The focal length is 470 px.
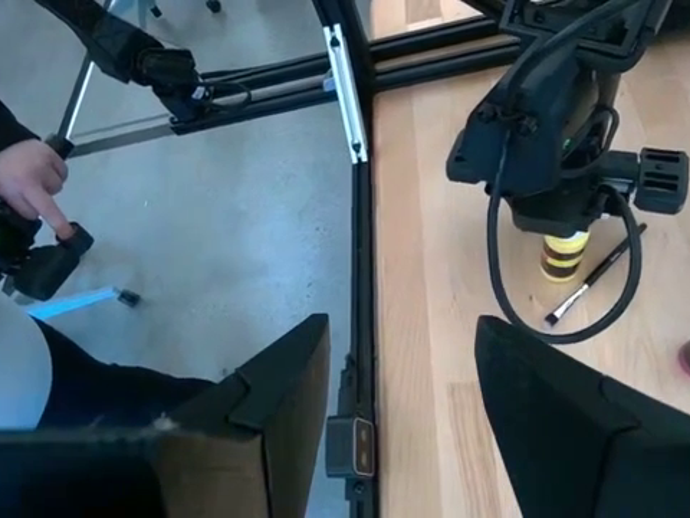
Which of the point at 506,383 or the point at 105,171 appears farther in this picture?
the point at 105,171

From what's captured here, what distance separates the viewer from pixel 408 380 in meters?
0.43

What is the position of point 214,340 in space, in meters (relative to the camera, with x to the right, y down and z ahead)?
(-0.408, 0.255, 1.488)

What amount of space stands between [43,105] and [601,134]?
2757 millimetres

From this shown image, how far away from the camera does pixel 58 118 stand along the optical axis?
2.29 meters

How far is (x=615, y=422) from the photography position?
59 mm

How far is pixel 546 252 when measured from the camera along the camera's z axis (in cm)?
38.6

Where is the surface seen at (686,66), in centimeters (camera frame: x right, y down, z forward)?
(36.3, -20.4, 47.5)

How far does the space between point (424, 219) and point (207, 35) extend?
2.13m

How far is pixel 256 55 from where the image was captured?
204.5 cm

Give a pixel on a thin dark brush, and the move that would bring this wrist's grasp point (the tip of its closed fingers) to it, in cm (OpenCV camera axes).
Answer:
[588, 282], offset (20.4, 0.4, 30.1)

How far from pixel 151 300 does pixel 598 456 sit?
1.73 meters

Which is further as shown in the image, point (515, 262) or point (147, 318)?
point (147, 318)

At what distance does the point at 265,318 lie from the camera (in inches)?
57.86

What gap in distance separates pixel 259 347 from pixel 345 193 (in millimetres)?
576

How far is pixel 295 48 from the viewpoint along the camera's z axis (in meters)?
1.98

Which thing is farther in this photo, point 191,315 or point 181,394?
point 191,315

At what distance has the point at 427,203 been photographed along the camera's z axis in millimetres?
505
